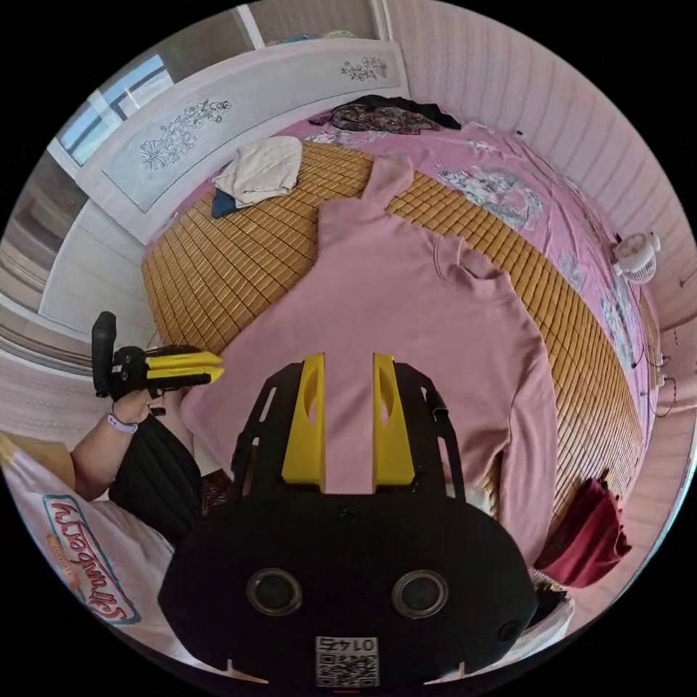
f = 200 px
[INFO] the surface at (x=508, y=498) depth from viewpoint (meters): 0.24
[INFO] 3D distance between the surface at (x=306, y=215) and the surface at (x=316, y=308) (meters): 0.27
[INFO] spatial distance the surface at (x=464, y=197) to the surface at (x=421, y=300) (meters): 0.38
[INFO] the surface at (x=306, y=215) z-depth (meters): 0.41
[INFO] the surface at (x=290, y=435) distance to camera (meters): 0.07
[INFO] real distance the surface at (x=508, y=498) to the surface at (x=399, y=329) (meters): 0.37
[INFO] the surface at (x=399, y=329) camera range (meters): 0.33
